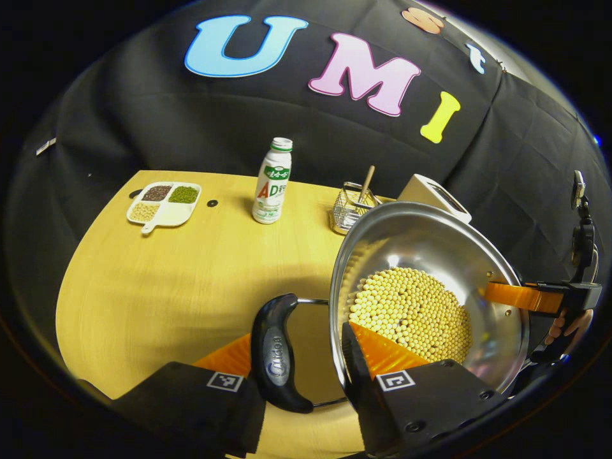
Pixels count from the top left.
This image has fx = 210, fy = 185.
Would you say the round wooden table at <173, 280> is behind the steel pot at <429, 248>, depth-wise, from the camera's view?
Yes.
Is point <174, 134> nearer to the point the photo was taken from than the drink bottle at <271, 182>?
No.
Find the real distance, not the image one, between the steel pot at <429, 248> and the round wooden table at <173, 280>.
Close to 37.7 centimeters.
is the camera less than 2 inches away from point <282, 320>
No.
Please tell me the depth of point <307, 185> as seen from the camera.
Roughly 63.8 centimeters from the viewpoint.
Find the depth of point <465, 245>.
The camera is 20.5 centimeters from point <465, 245>.
